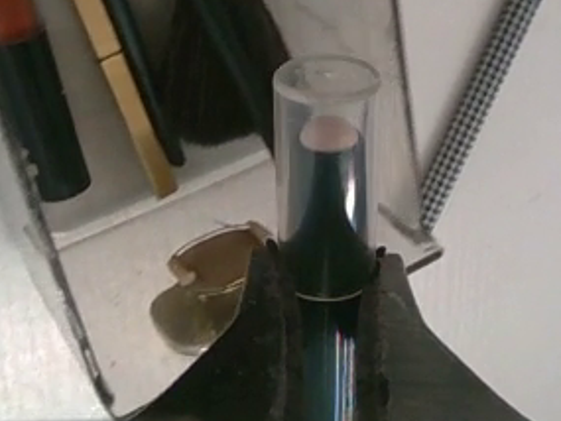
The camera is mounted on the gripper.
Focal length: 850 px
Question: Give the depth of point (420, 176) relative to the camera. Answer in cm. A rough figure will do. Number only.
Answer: 27

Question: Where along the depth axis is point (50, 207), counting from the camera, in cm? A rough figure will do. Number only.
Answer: 21

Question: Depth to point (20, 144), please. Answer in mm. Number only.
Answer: 190

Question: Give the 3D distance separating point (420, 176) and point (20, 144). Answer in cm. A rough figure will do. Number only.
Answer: 13

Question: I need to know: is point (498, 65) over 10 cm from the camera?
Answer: yes

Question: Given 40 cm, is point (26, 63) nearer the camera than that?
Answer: yes

